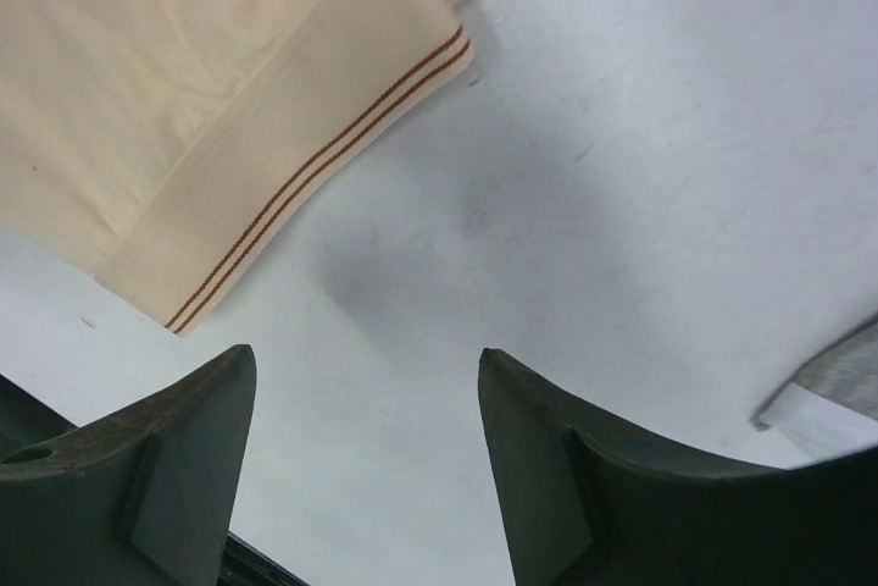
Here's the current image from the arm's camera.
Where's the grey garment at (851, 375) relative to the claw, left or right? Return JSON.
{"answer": "right"}
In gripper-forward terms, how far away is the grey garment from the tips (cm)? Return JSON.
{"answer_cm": 1.3}
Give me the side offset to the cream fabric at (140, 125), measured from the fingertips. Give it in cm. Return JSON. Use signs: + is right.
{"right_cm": -6.7}
